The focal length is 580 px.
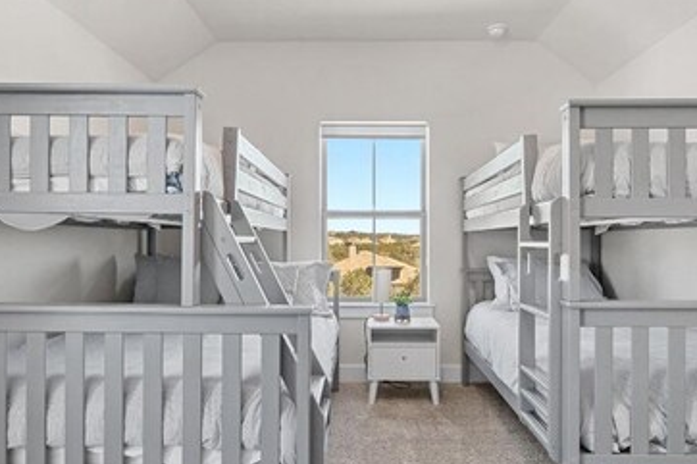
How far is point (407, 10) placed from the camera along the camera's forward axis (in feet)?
12.2

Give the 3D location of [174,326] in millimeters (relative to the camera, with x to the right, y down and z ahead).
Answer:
(-534, 292, 1781)

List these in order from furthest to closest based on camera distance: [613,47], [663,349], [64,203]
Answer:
[613,47] → [663,349] → [64,203]

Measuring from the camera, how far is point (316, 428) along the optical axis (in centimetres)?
183

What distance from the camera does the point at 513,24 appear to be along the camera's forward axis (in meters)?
3.95

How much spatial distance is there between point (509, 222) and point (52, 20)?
8.47 feet

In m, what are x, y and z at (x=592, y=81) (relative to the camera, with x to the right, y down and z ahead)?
(1.82, -1.11, 4.30)

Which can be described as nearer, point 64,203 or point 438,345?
point 64,203

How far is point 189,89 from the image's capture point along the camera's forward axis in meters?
1.80

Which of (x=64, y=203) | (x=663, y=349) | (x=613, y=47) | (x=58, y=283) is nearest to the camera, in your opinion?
(x=64, y=203)

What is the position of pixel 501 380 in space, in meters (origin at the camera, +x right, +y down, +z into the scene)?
(0.83, 0.81, 3.10)

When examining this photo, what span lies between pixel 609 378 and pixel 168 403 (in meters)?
1.45

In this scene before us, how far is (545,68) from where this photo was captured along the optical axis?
431 cm

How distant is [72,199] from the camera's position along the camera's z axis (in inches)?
71.1

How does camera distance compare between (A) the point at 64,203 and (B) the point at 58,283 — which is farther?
(B) the point at 58,283

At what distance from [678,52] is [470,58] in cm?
148

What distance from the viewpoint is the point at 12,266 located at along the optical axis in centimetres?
269

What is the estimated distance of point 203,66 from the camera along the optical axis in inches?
171

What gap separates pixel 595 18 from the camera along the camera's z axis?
3.58 metres

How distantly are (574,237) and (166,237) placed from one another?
3.16 metres

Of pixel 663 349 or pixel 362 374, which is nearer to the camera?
pixel 663 349

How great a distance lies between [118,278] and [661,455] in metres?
3.24

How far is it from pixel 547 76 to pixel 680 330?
2.85 m
